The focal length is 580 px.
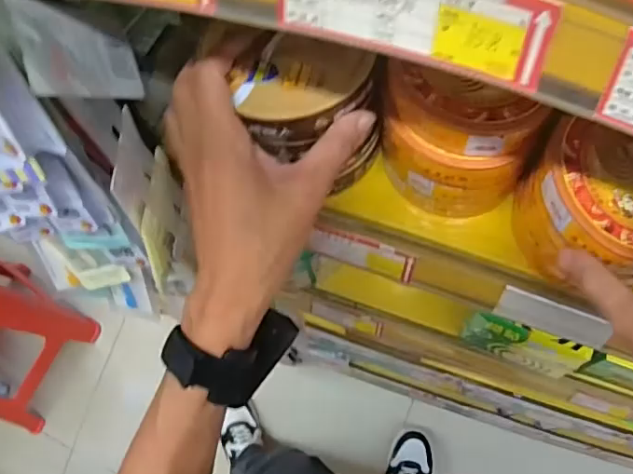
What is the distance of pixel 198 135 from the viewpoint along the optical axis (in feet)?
1.051

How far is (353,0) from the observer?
0.607ft

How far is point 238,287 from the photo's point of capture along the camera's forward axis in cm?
31.4

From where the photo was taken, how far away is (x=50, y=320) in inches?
49.71

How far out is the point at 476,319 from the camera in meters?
0.596

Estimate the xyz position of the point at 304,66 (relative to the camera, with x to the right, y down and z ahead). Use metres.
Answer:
(-0.007, -0.102, 0.332)

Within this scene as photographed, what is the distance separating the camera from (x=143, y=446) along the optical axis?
0.309 metres

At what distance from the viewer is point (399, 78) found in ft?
1.091

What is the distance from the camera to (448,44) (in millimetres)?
184

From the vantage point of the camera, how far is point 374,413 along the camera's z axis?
4.161ft
